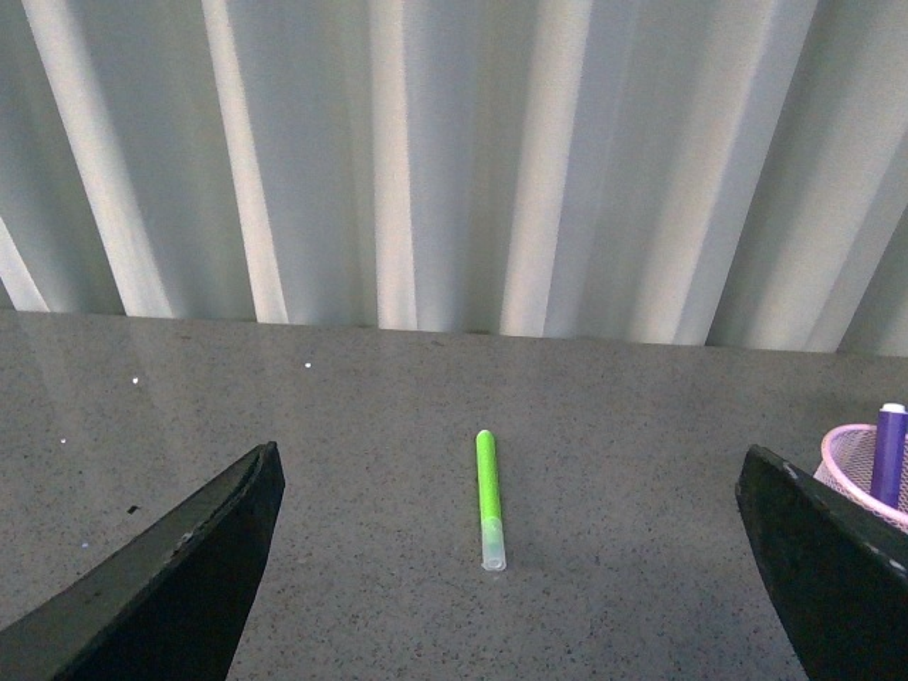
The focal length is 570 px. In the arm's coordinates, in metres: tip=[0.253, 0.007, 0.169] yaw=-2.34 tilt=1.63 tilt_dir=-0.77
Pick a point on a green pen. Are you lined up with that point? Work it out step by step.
Green pen: pixel (490, 504)
Spot straight below the gripper: below the image
Offset right in the image ≈ 0.027 m
Offset up in the image ≈ 0.249 m
Image right, in the arm's axes = (cos(yaw), sin(yaw)) = (cos(-2.34), sin(-2.34)) = (-0.696, -0.718)
Image up, in the arm's axes = (-sin(yaw), cos(yaw)) = (0.718, -0.696)
Move = offset right × image right + offset up × image up = 0.027 × (-0.696, -0.718) + 0.249 × (0.718, -0.696) = (0.160, -0.193) m
Goal = tip + move = (0.253, 0.007) + (0.160, -0.193) = (0.413, -0.186) m
Distance to move = √(0.160² + (-0.193)²) = 0.251 m
Lined up (within 0.02 m)? 0.251 ≥ 0.02, so no
